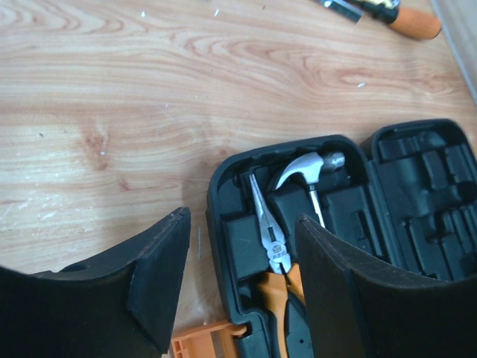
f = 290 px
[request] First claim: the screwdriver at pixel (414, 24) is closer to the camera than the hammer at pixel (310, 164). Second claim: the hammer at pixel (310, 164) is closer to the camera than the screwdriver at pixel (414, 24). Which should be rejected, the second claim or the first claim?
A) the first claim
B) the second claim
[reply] A
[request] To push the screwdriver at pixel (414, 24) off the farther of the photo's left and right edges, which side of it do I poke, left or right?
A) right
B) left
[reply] A
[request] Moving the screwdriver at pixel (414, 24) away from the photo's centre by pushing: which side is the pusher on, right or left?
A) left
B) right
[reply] A
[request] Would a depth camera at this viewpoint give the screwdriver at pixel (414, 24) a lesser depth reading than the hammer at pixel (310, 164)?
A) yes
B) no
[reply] B
